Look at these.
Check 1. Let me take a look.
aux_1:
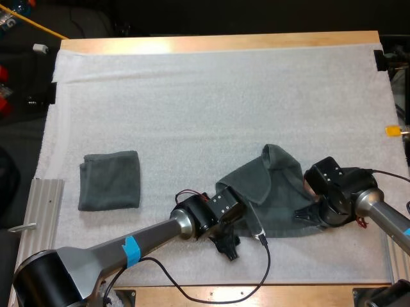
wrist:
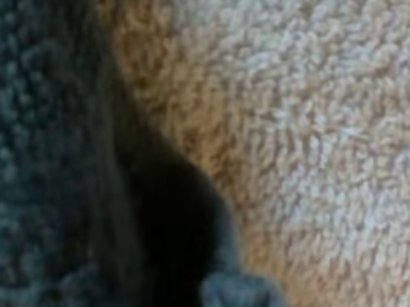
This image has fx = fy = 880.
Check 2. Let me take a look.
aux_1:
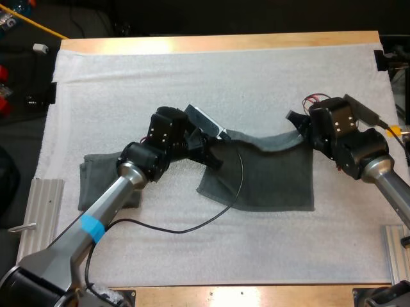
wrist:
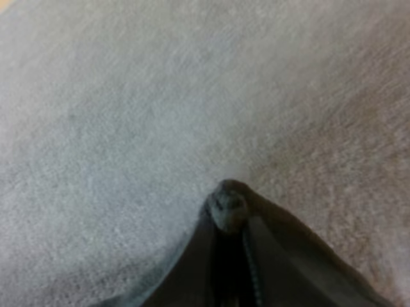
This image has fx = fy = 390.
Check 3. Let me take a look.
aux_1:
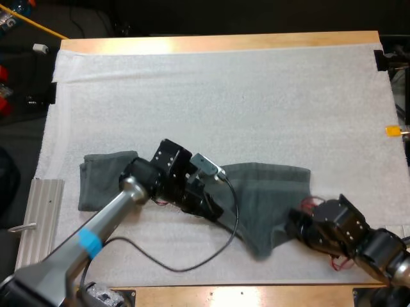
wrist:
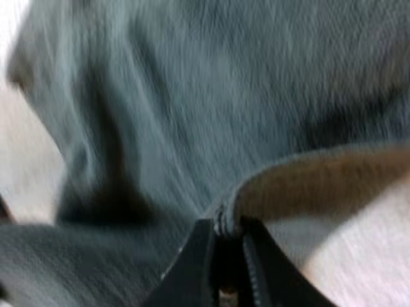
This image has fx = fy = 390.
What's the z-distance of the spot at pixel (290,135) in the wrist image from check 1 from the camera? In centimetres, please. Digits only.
15.1
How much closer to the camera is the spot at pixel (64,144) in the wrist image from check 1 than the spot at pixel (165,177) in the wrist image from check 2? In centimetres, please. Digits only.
14.4
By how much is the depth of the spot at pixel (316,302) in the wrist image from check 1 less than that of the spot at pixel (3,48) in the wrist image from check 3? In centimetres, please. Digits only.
15.9
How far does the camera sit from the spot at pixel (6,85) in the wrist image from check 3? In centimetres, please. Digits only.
34.4
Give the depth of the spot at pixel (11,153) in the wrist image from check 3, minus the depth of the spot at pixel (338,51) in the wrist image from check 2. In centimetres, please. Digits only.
14.1
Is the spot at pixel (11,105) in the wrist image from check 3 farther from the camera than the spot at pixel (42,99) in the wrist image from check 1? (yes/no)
Yes
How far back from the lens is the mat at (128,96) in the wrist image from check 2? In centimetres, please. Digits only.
30.1
